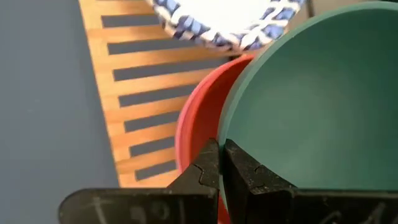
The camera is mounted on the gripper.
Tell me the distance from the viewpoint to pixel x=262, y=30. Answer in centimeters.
~18.4cm
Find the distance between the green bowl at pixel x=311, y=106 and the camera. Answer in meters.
~0.139m
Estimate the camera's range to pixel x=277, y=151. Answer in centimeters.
~14.2cm
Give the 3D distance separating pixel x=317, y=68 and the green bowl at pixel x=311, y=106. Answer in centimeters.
~2.7cm
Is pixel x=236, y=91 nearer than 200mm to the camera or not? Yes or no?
yes
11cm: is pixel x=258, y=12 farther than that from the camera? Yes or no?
yes
